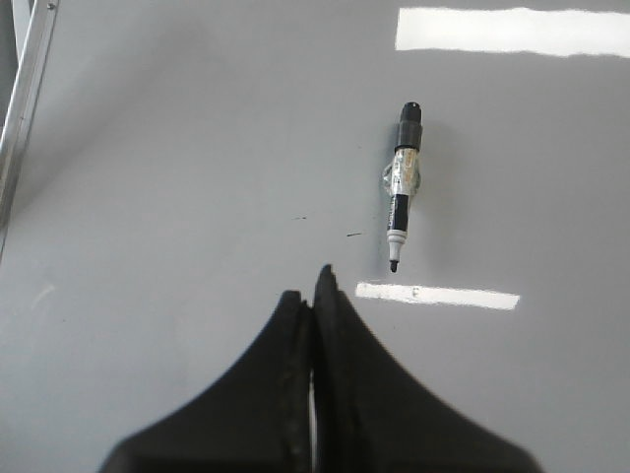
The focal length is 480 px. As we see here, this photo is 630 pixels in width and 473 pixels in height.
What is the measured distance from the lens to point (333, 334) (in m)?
0.099

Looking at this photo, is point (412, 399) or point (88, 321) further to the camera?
point (88, 321)

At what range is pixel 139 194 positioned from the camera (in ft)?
1.281

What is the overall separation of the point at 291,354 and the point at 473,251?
1.041 ft

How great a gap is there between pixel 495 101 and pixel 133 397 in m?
0.369

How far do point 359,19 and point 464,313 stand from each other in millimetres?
266

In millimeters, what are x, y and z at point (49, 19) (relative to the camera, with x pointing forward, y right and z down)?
(424, -232, -170)

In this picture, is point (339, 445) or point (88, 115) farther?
point (88, 115)

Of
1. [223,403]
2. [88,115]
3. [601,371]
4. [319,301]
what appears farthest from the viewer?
[88,115]

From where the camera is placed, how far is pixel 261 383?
0.076 m

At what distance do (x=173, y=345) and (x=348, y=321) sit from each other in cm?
29.2

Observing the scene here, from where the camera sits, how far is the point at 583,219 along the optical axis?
38.5 centimetres

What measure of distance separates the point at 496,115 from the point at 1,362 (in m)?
0.432

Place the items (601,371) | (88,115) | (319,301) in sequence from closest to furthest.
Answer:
(319,301) → (601,371) → (88,115)

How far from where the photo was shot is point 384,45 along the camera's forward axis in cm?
42.4

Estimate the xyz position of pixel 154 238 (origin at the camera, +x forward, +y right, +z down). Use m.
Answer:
(0.382, -0.128, 0.019)

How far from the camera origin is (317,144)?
402 mm

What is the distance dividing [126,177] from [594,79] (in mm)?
400

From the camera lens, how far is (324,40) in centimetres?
42.5

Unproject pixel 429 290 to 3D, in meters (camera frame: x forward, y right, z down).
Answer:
(0.373, 0.088, 0.058)

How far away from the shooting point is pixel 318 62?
42.0 cm

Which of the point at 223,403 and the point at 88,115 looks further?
the point at 88,115

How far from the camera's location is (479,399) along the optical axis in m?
0.352
